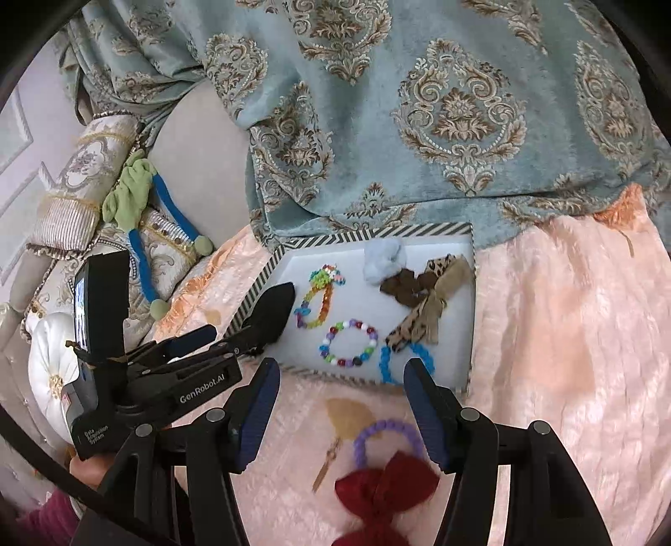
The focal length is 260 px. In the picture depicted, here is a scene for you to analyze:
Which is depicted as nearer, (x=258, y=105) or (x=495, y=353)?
(x=495, y=353)

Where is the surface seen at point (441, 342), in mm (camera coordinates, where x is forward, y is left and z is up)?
(251, -108, -47)

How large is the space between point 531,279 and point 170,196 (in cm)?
101.0

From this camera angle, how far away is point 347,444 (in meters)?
0.221

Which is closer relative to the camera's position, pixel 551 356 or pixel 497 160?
pixel 551 356

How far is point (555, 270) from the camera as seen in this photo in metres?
0.229

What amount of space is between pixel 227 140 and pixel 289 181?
0.246 meters

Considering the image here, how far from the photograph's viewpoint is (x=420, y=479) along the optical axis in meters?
0.154

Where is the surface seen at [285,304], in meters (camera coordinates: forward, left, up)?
(0.372, 0.076, -0.009)

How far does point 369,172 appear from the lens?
411 mm

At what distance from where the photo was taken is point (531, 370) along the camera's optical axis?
6.89 inches

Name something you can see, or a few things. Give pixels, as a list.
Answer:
- pink fleecy cover (566, 319)

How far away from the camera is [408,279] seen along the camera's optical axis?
30.2 centimetres

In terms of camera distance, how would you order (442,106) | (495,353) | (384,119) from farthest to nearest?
(384,119) → (442,106) → (495,353)

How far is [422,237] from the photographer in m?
0.346

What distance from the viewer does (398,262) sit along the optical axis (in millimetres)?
321

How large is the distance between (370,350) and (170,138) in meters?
0.845

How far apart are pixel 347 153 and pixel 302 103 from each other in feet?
0.494
